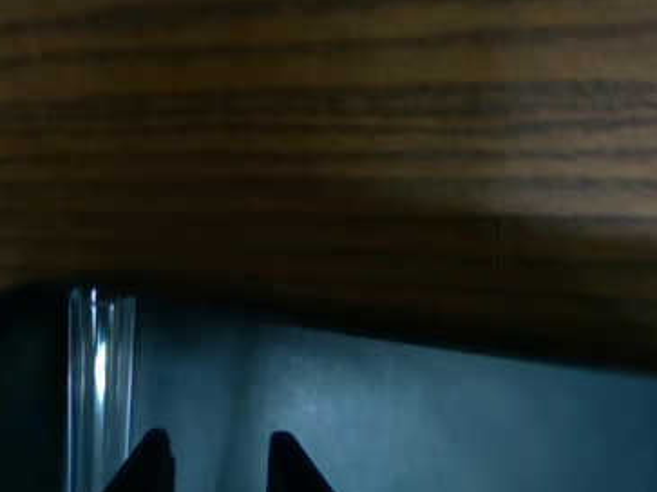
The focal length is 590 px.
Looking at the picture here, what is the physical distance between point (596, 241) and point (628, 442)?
0.173 feet

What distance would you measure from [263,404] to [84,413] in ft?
0.16

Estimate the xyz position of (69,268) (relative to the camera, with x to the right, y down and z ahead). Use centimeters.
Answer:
(-6.9, 0.6, 14.9)

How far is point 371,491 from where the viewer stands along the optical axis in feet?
0.53

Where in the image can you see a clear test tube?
[95,395]

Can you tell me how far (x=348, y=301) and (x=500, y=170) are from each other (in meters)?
0.05

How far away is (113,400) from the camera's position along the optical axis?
0.500ft

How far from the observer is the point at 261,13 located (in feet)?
0.47

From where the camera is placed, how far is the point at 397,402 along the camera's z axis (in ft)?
0.52

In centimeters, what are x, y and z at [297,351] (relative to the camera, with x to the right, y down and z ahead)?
(-0.8, 2.7, 15.3)

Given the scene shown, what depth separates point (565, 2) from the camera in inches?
5.89

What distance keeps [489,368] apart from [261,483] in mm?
68

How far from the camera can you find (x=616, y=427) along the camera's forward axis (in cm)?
16.4

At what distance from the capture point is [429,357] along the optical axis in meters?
0.16

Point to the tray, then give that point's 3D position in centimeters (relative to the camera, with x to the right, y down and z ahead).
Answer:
(502, 447), at (4.4, 5.3, 16.3)

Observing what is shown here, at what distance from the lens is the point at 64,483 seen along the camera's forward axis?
156 millimetres
